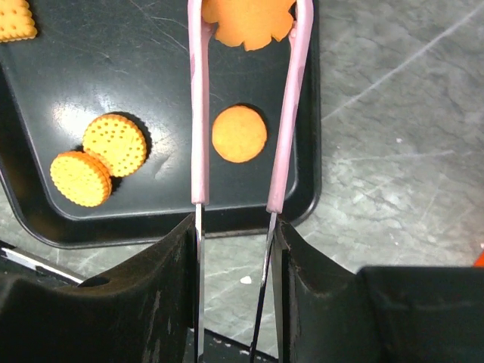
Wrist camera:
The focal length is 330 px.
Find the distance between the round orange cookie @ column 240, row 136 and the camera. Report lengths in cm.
24.9

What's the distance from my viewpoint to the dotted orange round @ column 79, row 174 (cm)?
24.6

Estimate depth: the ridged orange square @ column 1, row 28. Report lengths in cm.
22.0

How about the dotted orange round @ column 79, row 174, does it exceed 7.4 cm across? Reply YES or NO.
NO

